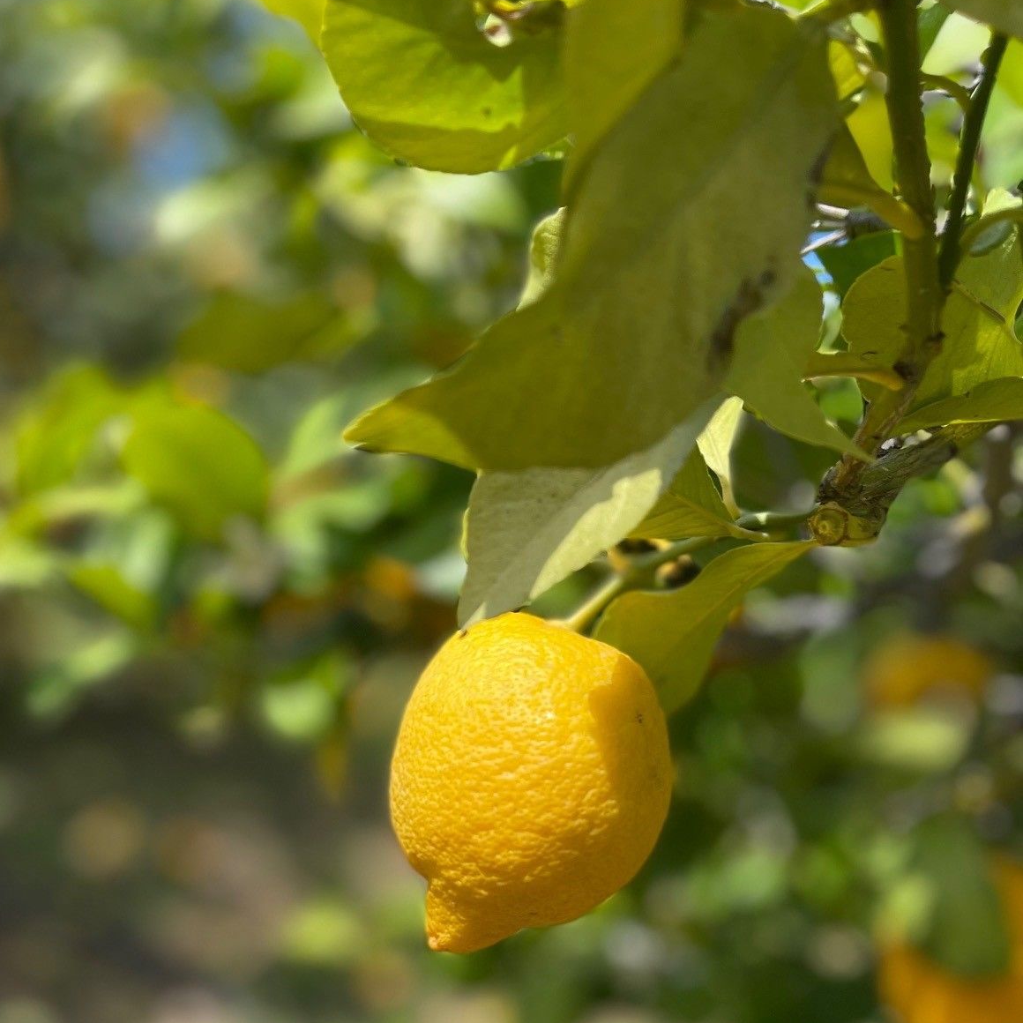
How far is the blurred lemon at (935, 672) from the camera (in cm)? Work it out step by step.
Endpoints: (864, 678), (992, 666)
True size ≈ 9.0 cm
Apparent size = √((992 − 864)² + (678 − 666)²) = 129 px
Focal length ≈ 1600 px
Depth = focal length × true size ÷ apparent size = 1600 × 9.0 ÷ 129 = 111.6 cm
